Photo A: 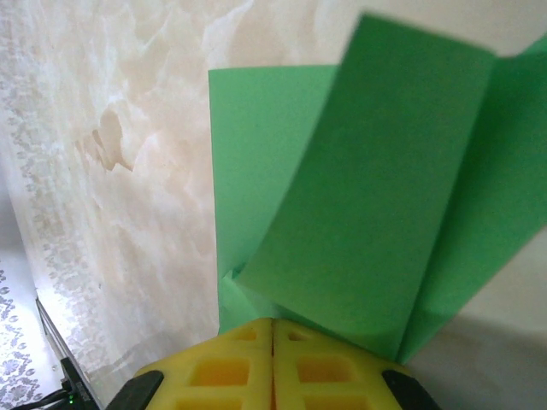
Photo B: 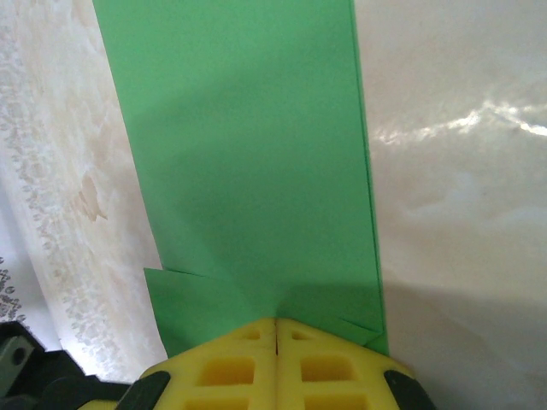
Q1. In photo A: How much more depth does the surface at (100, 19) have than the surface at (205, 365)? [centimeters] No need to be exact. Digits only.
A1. 6

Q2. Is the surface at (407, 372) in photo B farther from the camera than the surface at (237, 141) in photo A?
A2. Nope.

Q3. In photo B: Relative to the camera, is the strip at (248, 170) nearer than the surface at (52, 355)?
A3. Yep.

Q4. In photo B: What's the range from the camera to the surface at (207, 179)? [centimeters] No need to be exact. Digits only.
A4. 10

